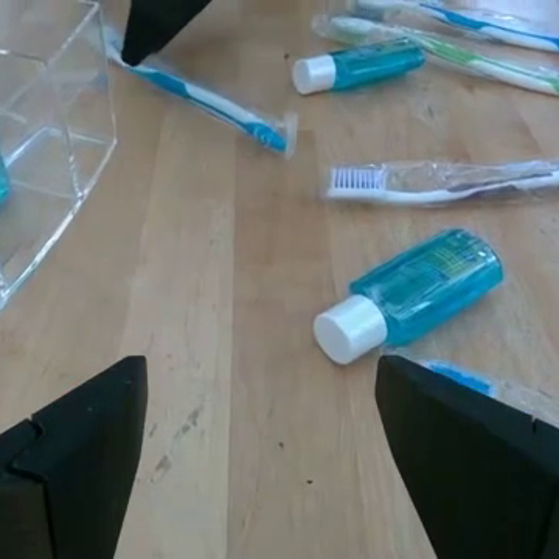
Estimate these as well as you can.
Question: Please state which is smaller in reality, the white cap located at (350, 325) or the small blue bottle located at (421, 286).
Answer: white cap

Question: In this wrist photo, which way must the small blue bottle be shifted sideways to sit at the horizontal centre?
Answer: left

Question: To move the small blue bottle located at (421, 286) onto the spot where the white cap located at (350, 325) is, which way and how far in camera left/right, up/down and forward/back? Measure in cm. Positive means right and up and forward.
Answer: -3.4, -1.5, -1.4

